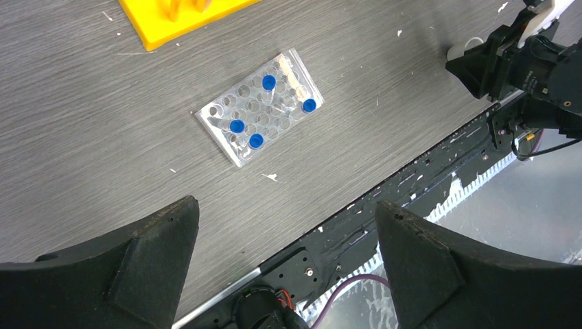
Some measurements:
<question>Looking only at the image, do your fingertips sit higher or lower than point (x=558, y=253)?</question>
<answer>Higher</answer>
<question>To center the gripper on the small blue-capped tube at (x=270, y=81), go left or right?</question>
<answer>Left</answer>
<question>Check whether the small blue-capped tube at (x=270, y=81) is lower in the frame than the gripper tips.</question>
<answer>No</answer>
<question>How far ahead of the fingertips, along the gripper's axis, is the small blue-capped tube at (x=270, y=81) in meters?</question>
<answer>0.163 m</answer>
